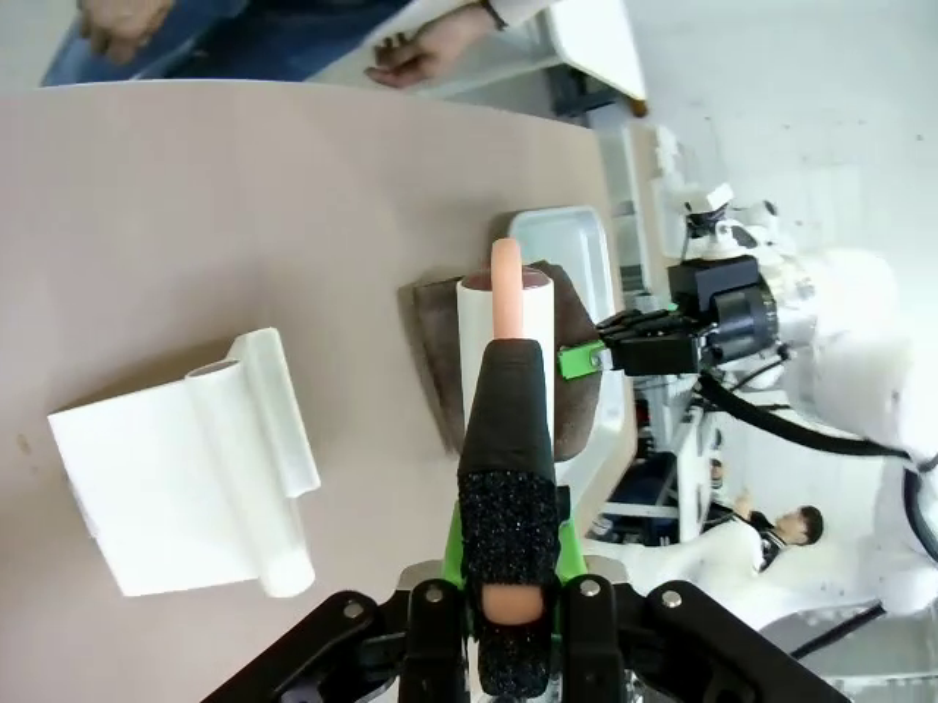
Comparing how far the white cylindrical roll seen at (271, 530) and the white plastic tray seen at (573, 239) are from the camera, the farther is the white plastic tray.
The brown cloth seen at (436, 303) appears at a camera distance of 0.44 m.
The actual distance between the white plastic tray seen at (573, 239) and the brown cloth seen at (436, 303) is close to 0.36 m.
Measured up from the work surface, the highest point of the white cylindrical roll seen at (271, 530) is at 0.09 m.
